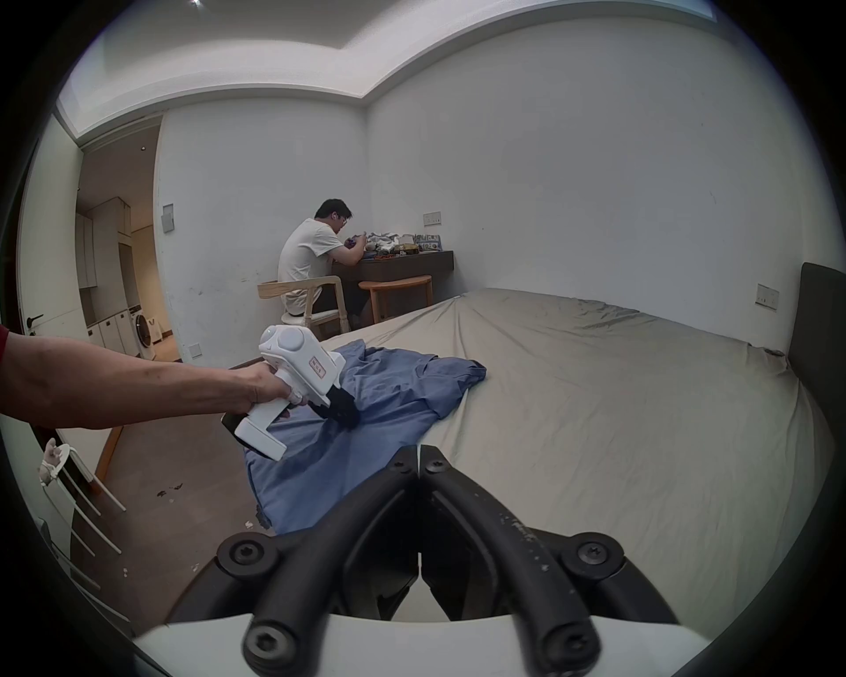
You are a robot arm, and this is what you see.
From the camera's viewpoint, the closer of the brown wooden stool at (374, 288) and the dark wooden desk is the brown wooden stool.
